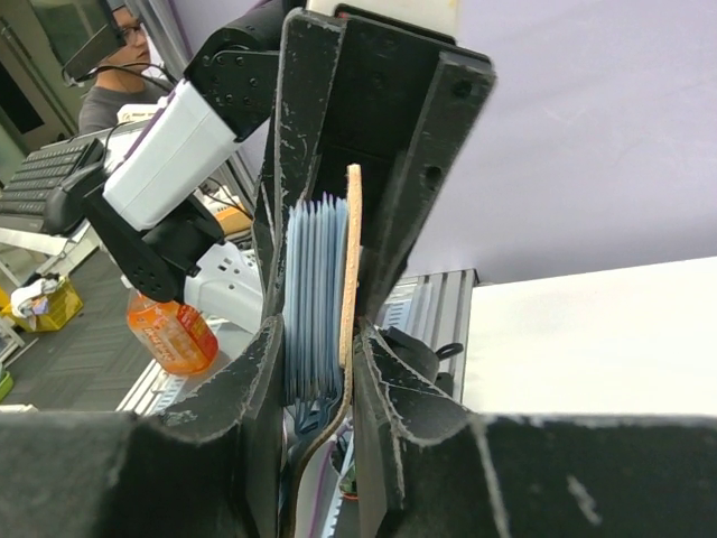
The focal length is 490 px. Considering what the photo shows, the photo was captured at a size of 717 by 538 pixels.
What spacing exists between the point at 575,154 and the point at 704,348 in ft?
0.855

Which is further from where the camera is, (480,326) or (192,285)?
(480,326)

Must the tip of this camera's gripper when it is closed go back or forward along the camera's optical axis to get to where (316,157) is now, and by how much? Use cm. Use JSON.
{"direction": "forward", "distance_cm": 3.4}

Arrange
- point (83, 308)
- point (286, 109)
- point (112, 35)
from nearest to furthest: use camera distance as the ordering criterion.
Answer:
point (286, 109), point (112, 35), point (83, 308)

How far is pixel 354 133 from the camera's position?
194 mm

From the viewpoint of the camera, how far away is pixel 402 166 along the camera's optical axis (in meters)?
0.186

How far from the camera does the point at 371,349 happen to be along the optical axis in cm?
12.5

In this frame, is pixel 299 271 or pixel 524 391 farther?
pixel 524 391

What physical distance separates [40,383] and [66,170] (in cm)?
267.8

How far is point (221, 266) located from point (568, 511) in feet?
1.481

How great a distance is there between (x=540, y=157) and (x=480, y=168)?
75 millimetres

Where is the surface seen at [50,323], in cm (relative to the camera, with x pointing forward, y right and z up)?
(308.4, -206.1, -36.4)

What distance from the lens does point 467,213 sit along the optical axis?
2.334ft

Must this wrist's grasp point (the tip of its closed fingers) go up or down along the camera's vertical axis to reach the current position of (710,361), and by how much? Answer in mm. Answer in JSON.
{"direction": "down", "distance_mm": 76}

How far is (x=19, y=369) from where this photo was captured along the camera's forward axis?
296.0 cm

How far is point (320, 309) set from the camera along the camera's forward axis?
133 mm

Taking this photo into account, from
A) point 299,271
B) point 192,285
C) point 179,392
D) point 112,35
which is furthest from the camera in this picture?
point 112,35

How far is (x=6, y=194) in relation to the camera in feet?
2.398

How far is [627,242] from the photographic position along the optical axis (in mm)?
677

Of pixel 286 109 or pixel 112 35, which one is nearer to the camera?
pixel 286 109

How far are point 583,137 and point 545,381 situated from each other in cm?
29.7

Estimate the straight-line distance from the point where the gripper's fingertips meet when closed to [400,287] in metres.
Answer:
0.655

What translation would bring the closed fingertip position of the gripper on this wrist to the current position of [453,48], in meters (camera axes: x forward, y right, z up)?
(0.031, 0.047, 0.098)

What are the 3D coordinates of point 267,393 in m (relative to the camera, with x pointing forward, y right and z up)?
(0.102, -0.020, -0.027)

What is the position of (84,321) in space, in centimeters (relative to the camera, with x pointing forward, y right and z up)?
(316.1, -187.0, -35.5)

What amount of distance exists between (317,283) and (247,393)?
47mm

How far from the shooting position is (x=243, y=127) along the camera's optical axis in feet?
1.030
